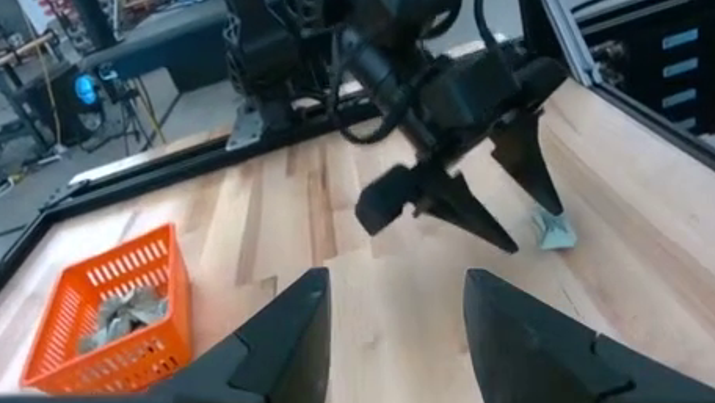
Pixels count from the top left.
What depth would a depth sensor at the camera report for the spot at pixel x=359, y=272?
Around 42.1 cm
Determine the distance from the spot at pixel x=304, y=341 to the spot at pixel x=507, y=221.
Around 36.8 cm
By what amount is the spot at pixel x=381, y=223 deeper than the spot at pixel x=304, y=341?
Around 26.8 cm
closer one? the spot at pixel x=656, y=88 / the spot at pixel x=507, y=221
The spot at pixel x=507, y=221
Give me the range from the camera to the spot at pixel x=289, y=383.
Around 6.7 cm
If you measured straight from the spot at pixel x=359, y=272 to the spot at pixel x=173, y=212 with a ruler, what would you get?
Around 30.9 cm
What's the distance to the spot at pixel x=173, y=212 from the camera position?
Around 62.4 cm
